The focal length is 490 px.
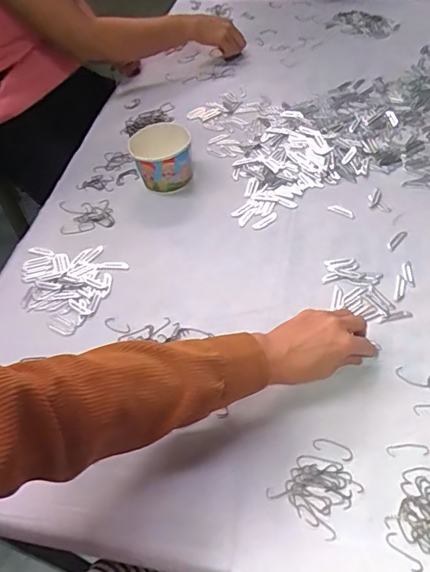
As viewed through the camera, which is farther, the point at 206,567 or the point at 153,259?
the point at 153,259

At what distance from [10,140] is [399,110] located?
0.772m

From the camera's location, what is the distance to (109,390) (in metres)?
0.401

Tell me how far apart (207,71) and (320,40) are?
25.7cm

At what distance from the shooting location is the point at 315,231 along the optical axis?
66.9cm

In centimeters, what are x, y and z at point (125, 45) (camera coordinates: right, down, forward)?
(-17.2, -46.4, 92.5)

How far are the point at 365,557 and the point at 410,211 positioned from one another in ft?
1.465

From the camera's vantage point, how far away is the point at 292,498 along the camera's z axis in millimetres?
466

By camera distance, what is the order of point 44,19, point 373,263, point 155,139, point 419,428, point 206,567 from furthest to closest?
point 44,19, point 155,139, point 373,263, point 419,428, point 206,567

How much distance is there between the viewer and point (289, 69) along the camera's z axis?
92.6 centimetres

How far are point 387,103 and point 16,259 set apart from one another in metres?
0.671

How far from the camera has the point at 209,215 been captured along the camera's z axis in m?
0.725

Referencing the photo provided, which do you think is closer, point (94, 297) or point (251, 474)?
point (251, 474)

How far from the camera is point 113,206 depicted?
29.64 inches

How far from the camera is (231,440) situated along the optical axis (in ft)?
1.676

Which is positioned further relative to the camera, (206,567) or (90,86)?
(90,86)

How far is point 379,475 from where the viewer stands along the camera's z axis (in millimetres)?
468

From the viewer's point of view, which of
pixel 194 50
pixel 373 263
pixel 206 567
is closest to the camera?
pixel 206 567

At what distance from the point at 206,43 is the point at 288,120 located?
0.924 feet

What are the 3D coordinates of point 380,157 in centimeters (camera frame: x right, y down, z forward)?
(26.3, -20.4, 75.1)

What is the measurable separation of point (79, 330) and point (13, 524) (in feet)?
0.719

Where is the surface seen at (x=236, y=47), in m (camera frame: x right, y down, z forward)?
(0.046, -0.506, 1.005)

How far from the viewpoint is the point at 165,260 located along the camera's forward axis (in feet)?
2.216
